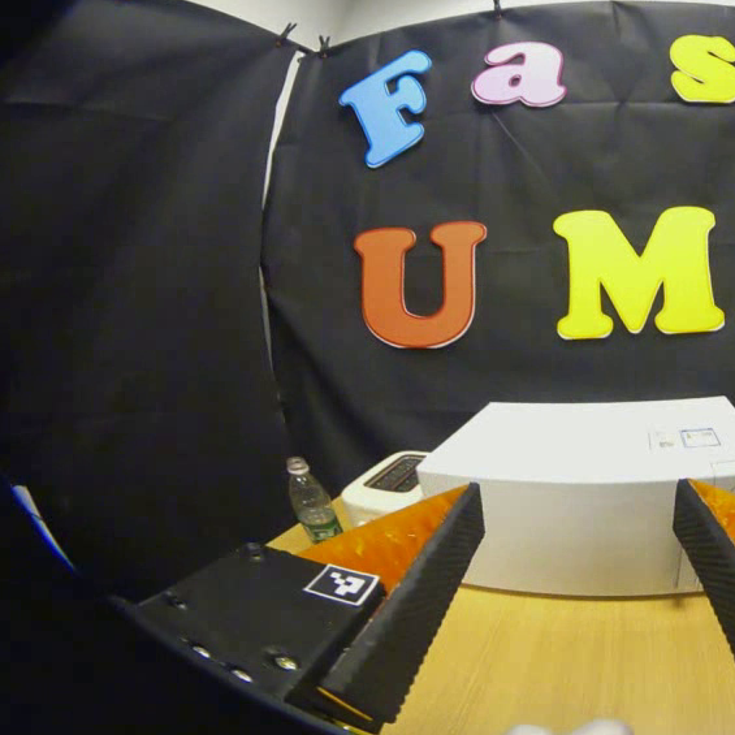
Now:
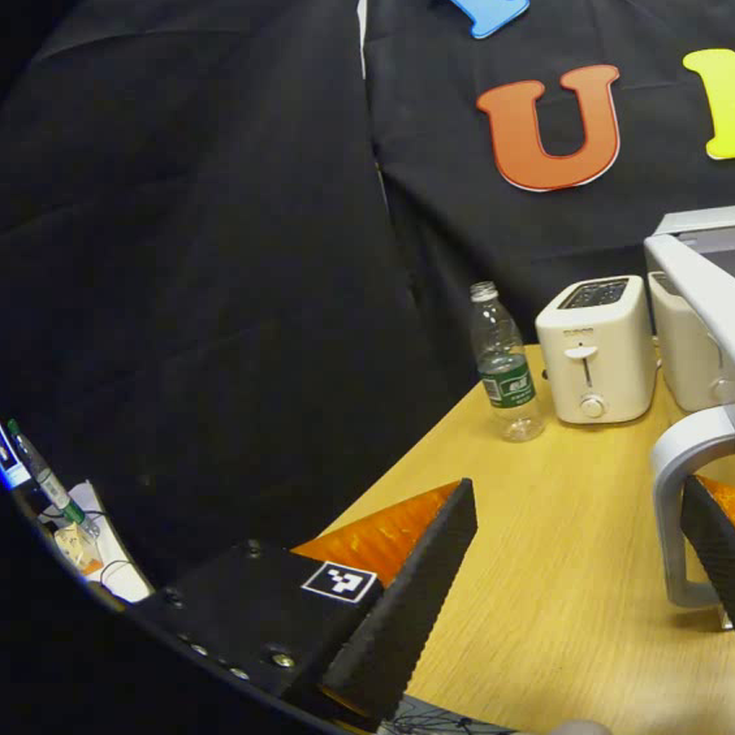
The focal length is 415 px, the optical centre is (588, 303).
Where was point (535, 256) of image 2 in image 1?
[388, 406]
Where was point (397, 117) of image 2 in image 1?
[288, 241]
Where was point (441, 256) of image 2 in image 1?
[311, 385]
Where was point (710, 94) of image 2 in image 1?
[573, 265]
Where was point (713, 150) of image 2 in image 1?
[564, 329]
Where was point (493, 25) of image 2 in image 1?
[386, 154]
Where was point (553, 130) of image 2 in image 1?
[416, 287]
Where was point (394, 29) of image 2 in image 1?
[304, 135]
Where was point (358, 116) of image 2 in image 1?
[254, 235]
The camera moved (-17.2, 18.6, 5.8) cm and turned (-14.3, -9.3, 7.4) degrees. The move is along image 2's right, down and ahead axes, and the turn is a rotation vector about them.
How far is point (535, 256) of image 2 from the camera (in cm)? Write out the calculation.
Match in image 1: (388, 406)
Lens distortion: too large to triangulate
Depth by eye ≈ 83.2 cm
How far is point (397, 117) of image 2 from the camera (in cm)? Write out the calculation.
Match in image 1: (288, 241)
Lens distortion: too large to triangulate
Depth by eye ≈ 76.1 cm
